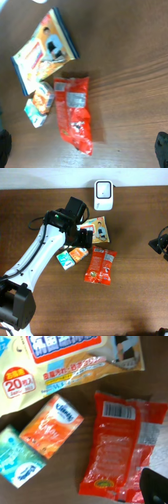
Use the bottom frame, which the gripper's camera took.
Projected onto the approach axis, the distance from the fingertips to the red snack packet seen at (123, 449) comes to 10.8 cm.
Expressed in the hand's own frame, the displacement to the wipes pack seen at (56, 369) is 1.1 cm to the left, 4.6 cm up and 13.0 cm forward.
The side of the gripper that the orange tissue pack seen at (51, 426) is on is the left.
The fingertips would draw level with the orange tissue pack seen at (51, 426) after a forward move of 11.1 cm.
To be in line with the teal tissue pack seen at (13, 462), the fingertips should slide 6.9 cm to the left.
